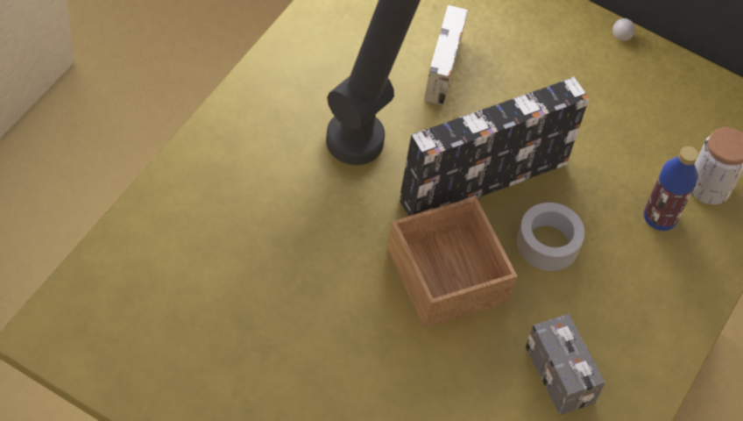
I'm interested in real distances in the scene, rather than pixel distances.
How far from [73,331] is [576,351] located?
2.713 ft

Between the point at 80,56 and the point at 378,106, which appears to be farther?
the point at 80,56

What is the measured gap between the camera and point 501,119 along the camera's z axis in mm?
2502

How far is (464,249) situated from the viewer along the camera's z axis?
2.584 meters

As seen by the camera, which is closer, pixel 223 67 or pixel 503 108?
pixel 503 108

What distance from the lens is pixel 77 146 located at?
12.161 ft

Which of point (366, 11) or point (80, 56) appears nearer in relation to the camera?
point (366, 11)

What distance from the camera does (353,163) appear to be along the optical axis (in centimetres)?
265.8

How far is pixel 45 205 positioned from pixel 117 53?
50.4cm

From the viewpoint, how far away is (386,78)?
8.190 feet

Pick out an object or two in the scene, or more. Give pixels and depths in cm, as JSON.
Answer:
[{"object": "box", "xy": [445, 55], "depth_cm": 271.3}, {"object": "jar", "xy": [719, 166], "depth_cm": 259.0}]

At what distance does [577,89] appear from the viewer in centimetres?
255.3

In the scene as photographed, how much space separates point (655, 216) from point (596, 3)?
556 millimetres

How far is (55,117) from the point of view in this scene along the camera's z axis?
375.0 cm

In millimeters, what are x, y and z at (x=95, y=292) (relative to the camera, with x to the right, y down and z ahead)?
(-464, 138, 2476)

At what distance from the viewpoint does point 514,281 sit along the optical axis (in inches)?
97.58

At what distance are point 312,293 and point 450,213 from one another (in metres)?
0.276

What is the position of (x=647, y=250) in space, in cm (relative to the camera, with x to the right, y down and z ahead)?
(49.0, 7.1, 262.1)
